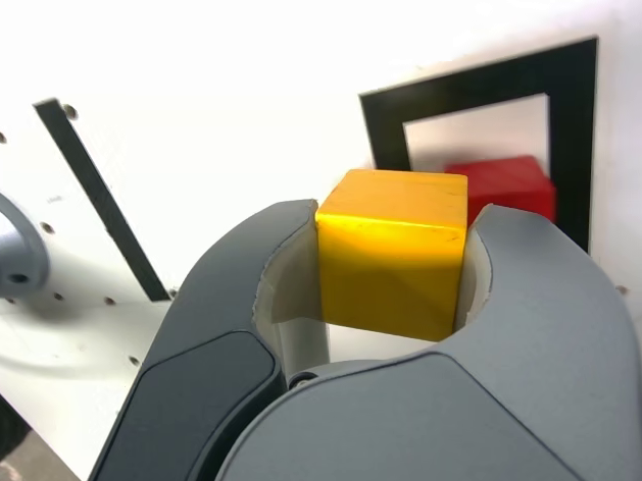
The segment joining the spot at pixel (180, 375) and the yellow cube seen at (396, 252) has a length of 2.4 inches.
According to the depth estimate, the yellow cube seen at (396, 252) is 4.1 inches from the camera.
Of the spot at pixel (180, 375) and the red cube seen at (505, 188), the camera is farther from the red cube seen at (505, 188).
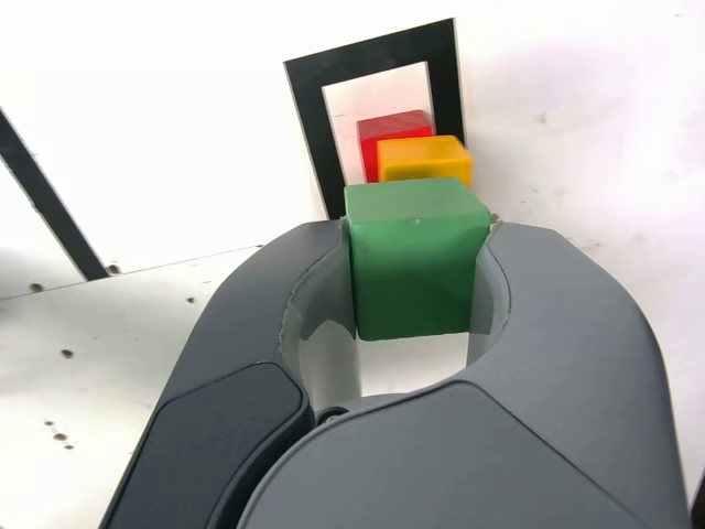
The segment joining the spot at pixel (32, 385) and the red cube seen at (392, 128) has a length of 15.0 inches.
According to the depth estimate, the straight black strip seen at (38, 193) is 11.1 inches from the camera.
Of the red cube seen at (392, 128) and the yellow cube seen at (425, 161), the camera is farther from the red cube.
